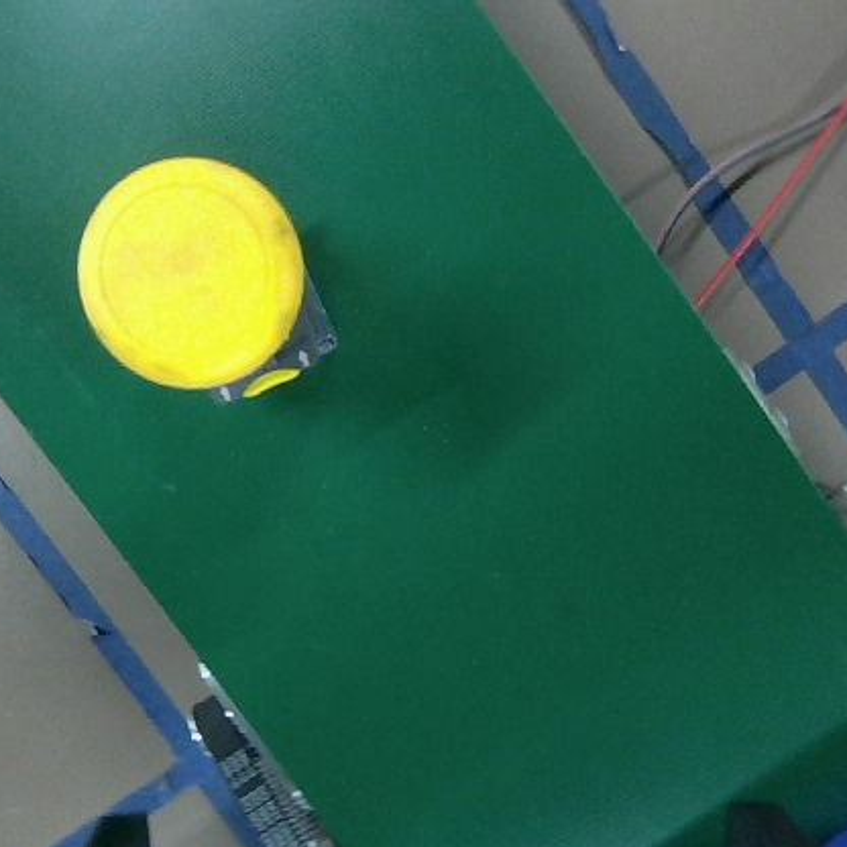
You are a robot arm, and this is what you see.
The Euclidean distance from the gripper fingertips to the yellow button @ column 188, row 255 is 11 cm.
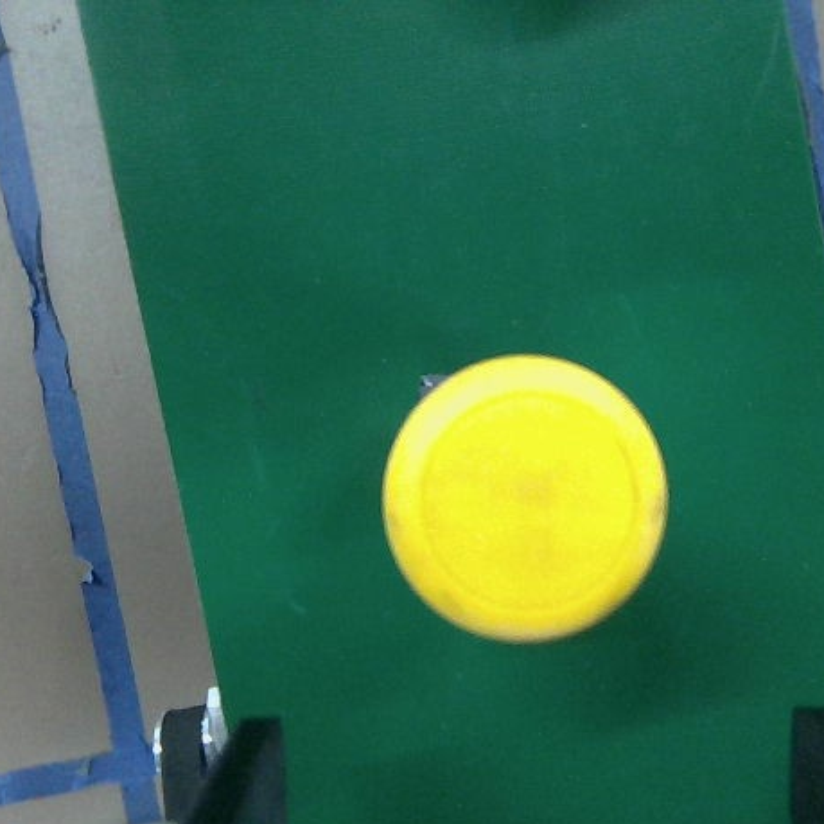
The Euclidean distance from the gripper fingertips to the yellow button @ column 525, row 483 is 5 cm.
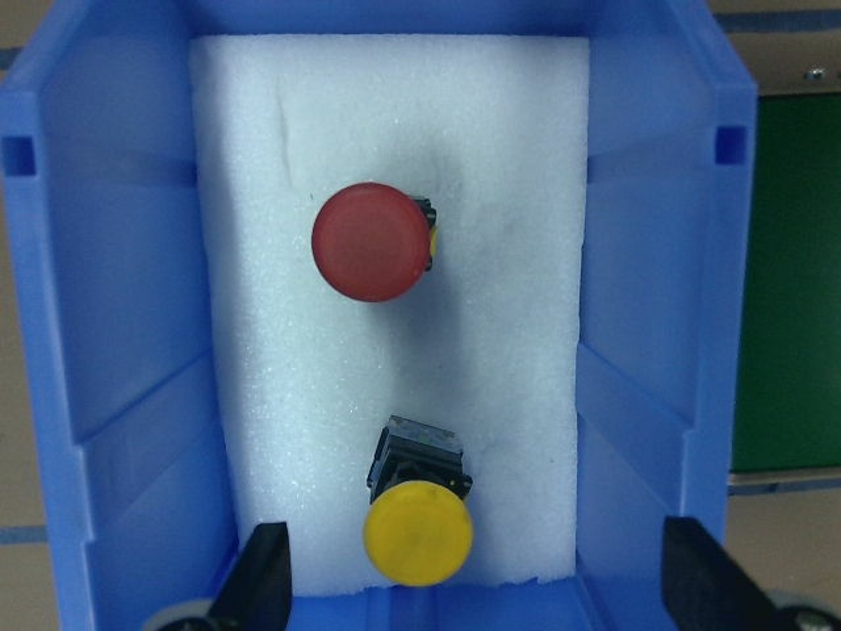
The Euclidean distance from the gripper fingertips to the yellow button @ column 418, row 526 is 5 cm.
